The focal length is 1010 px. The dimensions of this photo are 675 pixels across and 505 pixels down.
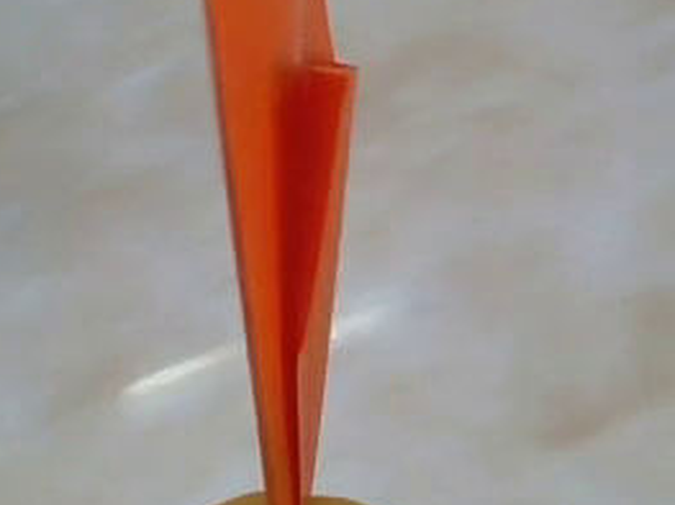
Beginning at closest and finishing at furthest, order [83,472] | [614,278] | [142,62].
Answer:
[83,472]
[142,62]
[614,278]

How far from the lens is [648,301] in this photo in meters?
0.33

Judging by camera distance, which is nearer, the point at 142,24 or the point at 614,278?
the point at 142,24

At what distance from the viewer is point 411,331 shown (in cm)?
30.5

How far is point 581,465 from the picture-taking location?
314mm

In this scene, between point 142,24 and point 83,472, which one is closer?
point 83,472

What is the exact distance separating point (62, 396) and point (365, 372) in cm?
8.6

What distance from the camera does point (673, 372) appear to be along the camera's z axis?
0.33 metres

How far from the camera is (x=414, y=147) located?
31.4 centimetres

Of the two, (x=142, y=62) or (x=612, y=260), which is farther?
(x=612, y=260)

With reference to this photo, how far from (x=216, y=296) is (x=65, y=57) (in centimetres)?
8.2

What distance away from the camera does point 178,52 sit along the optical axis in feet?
0.97

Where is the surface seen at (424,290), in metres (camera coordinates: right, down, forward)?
(0.026, 0.011, 0.308)

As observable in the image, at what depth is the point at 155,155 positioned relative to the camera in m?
0.29

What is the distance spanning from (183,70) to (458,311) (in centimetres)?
11.0

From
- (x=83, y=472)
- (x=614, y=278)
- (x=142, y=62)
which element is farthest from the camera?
(x=614, y=278)

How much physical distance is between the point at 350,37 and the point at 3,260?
125 mm

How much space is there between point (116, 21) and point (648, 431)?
205mm

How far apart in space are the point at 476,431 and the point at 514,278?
49 millimetres

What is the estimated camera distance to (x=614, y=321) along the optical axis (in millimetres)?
325

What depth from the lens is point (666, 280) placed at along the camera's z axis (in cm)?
33.3

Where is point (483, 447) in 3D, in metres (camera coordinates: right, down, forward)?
(0.043, 0.057, 0.306)

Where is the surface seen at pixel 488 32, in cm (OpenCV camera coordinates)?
(4.9, -7.2, 32.8)
